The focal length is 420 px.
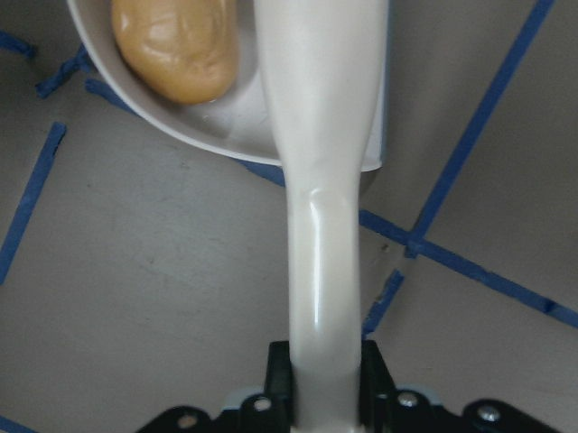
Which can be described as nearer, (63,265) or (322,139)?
(322,139)

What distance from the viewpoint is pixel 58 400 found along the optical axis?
0.31 metres

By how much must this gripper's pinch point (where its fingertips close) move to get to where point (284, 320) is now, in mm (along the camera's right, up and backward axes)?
(-16, -17, -141)

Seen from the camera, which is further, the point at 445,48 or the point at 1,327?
the point at 1,327

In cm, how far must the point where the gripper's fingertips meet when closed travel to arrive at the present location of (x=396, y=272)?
15.1

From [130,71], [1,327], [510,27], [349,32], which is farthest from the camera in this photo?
[1,327]

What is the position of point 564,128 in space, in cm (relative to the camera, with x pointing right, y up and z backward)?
(18.5, 6.0, -28.3)

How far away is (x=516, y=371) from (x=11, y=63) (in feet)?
1.35

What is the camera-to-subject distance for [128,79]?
0.24m

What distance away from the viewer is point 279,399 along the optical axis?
0.384 ft

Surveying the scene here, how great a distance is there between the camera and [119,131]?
0.921 ft

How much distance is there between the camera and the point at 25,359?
303 millimetres

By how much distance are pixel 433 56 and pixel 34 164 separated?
0.904 ft

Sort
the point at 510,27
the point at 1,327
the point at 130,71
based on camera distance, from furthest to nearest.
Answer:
the point at 1,327 > the point at 510,27 > the point at 130,71

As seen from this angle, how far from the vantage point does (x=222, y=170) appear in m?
0.28

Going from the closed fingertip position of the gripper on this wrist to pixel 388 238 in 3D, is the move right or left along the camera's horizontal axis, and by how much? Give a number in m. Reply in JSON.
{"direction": "right", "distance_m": 0.056}

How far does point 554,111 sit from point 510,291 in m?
0.13

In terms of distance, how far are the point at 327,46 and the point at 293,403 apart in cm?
11.1

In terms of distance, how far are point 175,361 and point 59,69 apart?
0.21 metres

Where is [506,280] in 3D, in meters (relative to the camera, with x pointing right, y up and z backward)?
(0.153, -0.045, -0.298)

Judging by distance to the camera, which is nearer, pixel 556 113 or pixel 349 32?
pixel 349 32

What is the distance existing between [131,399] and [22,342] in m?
0.09

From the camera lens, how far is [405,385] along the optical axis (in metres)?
0.31

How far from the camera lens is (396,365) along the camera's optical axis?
0.31 metres

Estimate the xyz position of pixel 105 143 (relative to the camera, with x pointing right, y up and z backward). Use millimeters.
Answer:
(-125, 49, -282)

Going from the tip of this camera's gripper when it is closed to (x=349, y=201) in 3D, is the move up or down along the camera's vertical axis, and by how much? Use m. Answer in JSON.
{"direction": "up", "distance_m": 0.062}

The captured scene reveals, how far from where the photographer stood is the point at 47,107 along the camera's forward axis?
0.913ft
